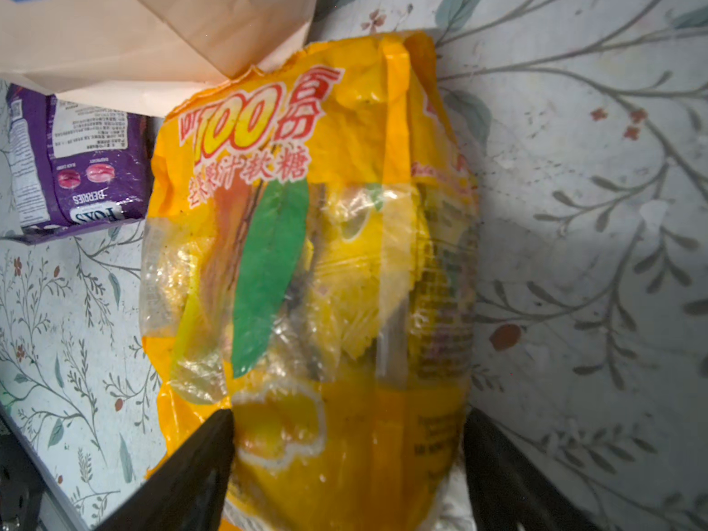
> To bring the pink-purple packet at pixel (79, 147) into the middle of the view after focusing on the yellow packet at pixel (308, 296), should I tell the operator to pan left or right?
(A) left (B) right
A
> To carry something from the pink-purple packet at pixel (79, 147) over to the yellow packet at pixel (308, 296), which direction in the camera image does the arm travel, left or right?
(A) left (B) right
B
> With y growing downward, would a filter keeping objects whose y is smaller than the y of the pink-purple packet at pixel (79, 147) keep the yellow packet at pixel (308, 296)?
(A) no (B) yes
A
